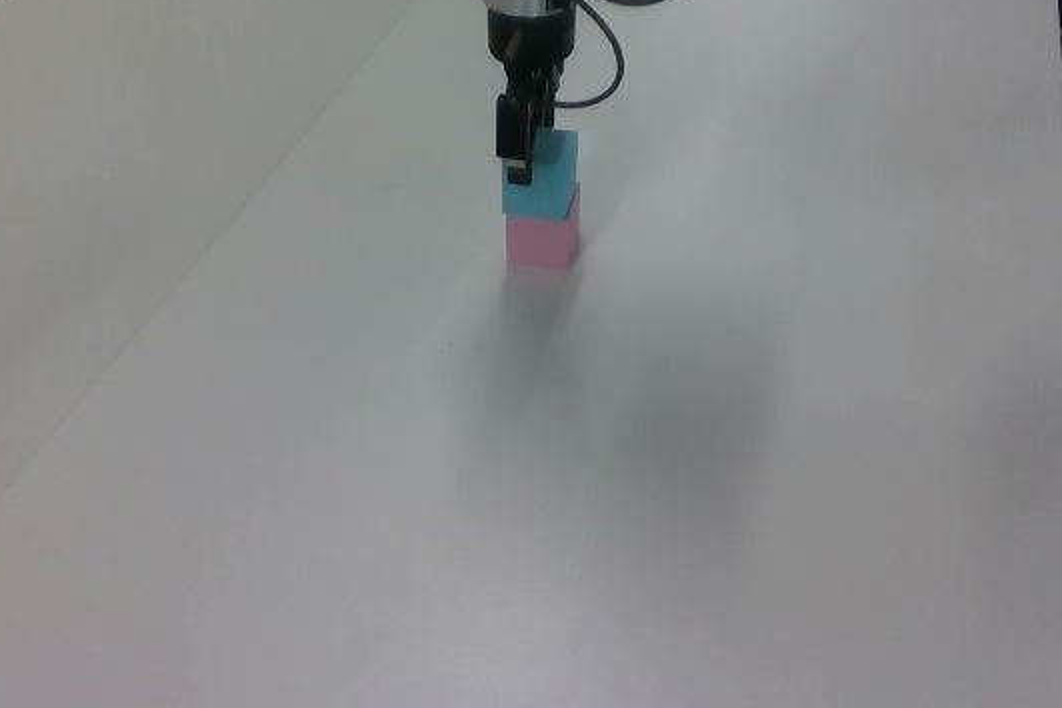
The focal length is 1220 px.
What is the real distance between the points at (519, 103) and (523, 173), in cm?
8.1
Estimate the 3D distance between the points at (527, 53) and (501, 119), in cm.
5.9
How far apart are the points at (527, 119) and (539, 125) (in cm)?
3.4
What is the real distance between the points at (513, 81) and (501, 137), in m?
0.049
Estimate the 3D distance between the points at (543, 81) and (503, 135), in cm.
6.3
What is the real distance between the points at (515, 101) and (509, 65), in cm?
3.5
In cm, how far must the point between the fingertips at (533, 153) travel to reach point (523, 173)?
6.0
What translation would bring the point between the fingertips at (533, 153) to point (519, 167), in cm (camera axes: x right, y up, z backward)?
-1.7, -1.6, 5.7
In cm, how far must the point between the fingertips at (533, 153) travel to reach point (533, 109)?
7.4
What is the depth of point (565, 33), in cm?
101.4
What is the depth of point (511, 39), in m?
1.012
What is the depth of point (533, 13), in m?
0.983
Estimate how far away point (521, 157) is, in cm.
104.0
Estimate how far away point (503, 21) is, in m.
1.006
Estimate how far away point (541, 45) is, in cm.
101.0
